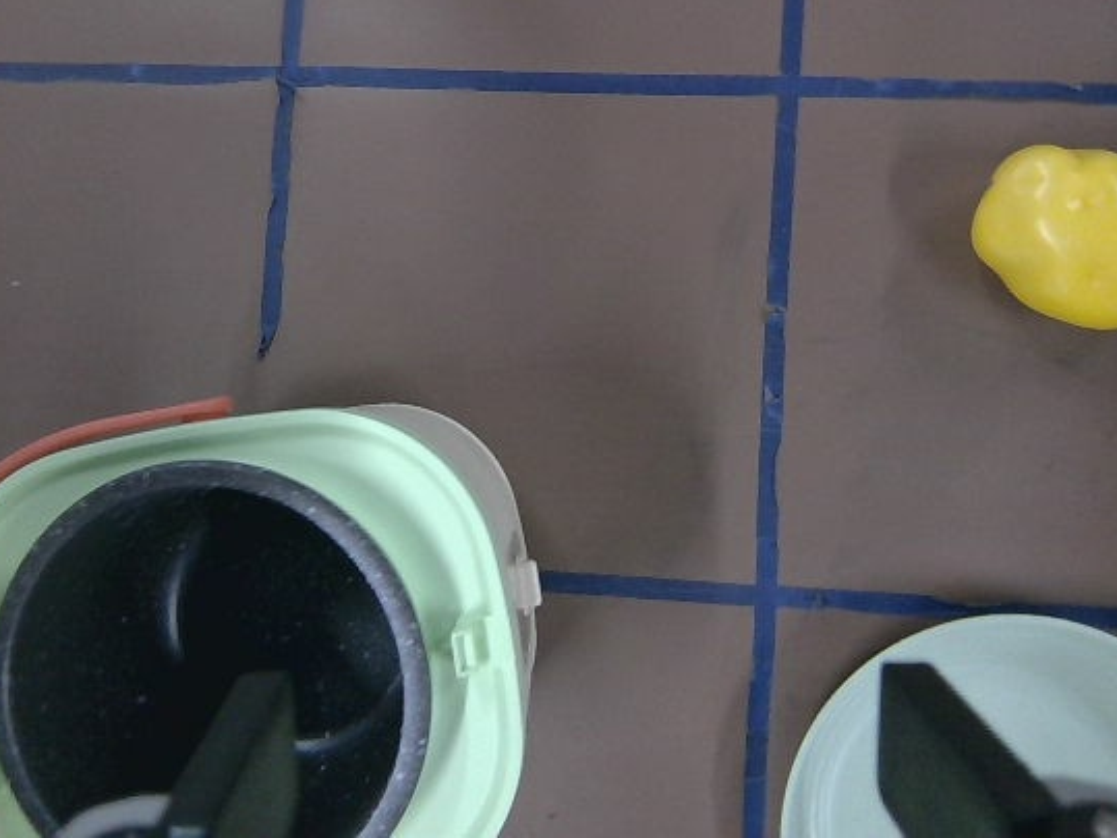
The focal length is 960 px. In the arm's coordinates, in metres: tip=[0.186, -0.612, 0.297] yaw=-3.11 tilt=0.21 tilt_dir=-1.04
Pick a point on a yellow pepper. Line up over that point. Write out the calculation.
Yellow pepper: at (1068, 220)
Going straight down, the gripper lands at: (599, 517)
Offset right in the image ≈ 0.196 m
Offset up in the image ≈ 0.125 m
Image right, in the arm's axes = (cos(yaw), sin(yaw)) = (cos(-3.11), sin(-3.11)) = (-1.000, -0.032)
Image up, in the arm's axes = (-sin(yaw), cos(yaw)) = (0.032, -1.000)
Move = offset right × image right + offset up × image up = 0.196 × (-1.000, -0.032) + 0.125 × (0.032, -1.000) = (-0.192, -0.131) m
New position = tip + move = (0.186, -0.612) + (-0.192, -0.131) = (-0.006, -0.743) m
Distance to move = √((-0.192)² + (-0.131)²) = 0.232 m
Lined up before moving (within 0.02 m)? 0.232 ≥ 0.02, so no
